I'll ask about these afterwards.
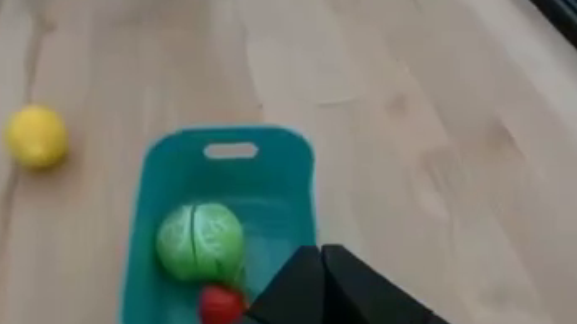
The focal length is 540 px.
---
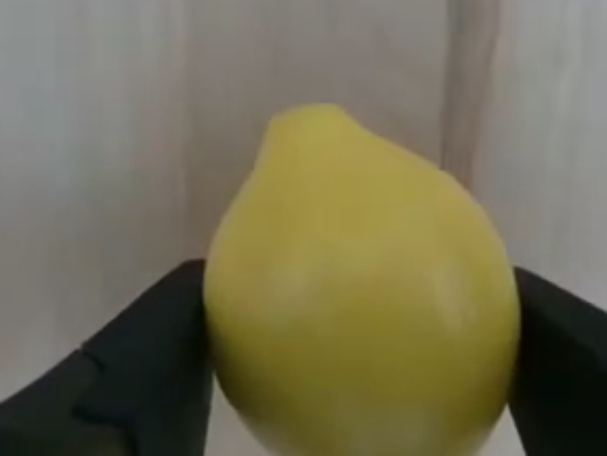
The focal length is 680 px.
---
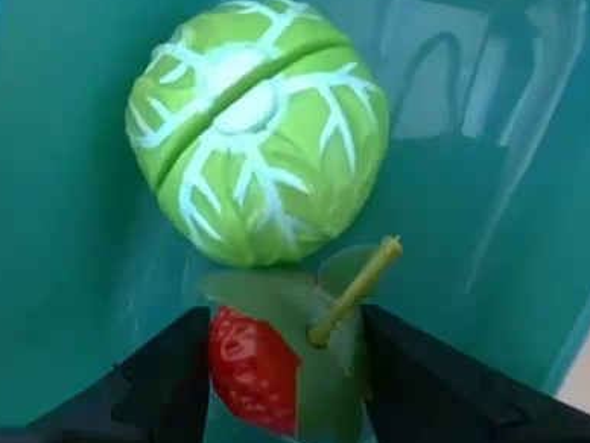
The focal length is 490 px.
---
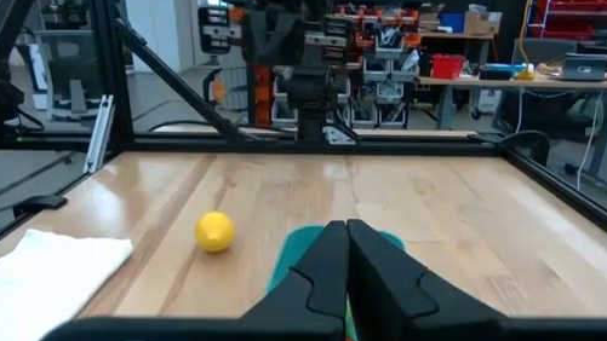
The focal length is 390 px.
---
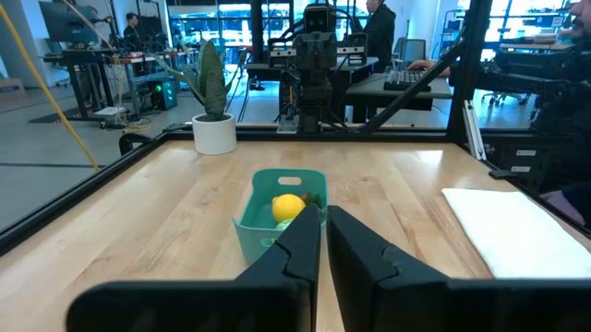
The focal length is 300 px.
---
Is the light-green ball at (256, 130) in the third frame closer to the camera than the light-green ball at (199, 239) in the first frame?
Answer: Yes.
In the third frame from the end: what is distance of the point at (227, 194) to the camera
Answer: Approx. 8.5 centimeters.
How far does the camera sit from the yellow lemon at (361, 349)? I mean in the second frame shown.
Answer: Approx. 8.2 centimeters.
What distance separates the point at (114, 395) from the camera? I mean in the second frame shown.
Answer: Approx. 6.7 centimeters.
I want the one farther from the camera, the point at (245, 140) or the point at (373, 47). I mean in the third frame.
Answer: The point at (373, 47).
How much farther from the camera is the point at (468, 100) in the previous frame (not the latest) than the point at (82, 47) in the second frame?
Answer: 353.9 centimeters.
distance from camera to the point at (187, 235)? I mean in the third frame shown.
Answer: Approx. 9.2 centimeters.
